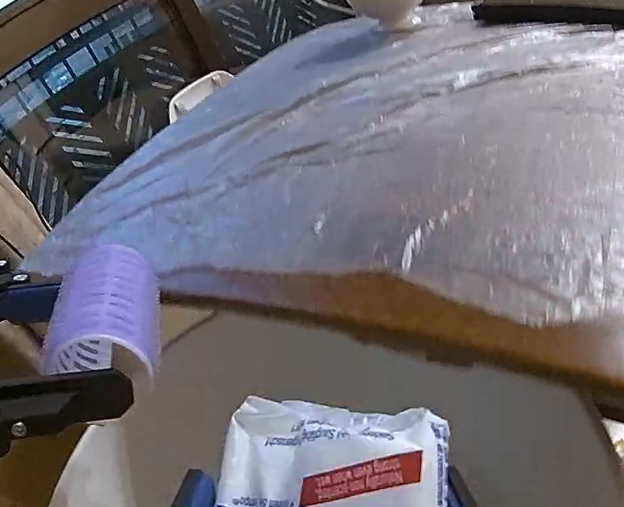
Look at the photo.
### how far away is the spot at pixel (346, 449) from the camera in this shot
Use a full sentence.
The spot at pixel (346, 449) appears at a camera distance of 0.097m.

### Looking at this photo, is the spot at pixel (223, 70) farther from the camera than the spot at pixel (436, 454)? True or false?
true

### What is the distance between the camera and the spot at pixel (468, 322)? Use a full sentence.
Measured from the camera, the spot at pixel (468, 322) is 0.142m away.

